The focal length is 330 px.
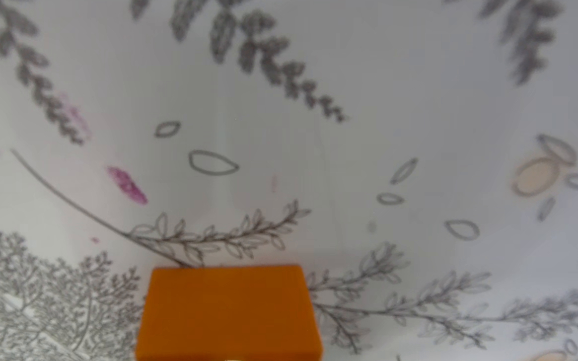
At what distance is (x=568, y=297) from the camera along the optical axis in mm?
90

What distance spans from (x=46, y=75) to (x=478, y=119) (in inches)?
2.67

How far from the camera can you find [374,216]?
0.224 ft

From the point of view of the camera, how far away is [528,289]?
0.086m

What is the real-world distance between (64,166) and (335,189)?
48 mm

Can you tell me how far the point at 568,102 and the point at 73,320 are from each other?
10.2cm

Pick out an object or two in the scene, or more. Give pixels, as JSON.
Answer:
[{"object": "orange brick", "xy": [227, 314]}]

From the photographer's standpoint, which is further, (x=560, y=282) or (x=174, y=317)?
(x=560, y=282)

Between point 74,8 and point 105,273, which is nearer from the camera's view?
point 74,8

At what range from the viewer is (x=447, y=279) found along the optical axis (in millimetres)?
80

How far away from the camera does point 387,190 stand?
66 mm

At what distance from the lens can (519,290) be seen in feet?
0.283

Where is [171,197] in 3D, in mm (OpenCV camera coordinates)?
(-21, 3, 58)

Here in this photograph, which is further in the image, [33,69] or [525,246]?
[525,246]

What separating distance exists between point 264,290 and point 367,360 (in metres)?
0.044

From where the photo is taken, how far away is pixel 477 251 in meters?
0.078

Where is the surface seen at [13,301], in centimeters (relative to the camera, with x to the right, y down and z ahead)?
(-6.1, 2.5, 6.2)

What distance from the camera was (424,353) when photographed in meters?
0.094
